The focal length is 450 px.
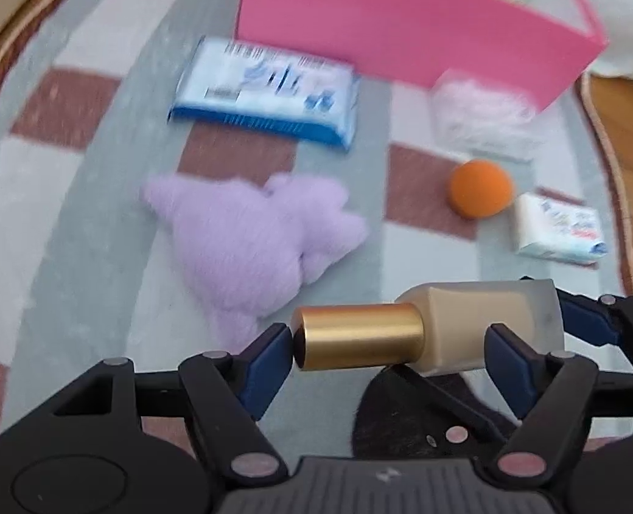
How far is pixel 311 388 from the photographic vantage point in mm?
232

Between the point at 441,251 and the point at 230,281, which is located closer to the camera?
the point at 230,281

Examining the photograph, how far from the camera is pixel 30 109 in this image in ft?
0.844

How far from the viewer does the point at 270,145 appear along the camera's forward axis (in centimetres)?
29.0

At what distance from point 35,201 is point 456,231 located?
0.273 meters

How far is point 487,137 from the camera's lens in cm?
32.1

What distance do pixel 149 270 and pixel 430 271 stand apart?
0.552 ft

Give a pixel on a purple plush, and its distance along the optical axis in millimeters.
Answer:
[254,242], 220 millimeters

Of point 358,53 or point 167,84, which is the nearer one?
point 167,84

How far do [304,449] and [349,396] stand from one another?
0.038 m

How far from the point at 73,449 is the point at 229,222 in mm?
166

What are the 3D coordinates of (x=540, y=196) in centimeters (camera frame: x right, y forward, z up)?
(18.0, 33.4, 4.8)

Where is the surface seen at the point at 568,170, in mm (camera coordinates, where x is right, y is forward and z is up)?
(225, 358, 77)

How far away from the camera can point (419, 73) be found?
0.334 m

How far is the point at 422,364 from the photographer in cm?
15.3

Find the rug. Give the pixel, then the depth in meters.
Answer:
[46,230], 0.230 meters

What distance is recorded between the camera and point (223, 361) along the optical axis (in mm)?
110

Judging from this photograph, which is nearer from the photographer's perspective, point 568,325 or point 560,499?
point 560,499

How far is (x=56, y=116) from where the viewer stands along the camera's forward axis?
26.0 cm
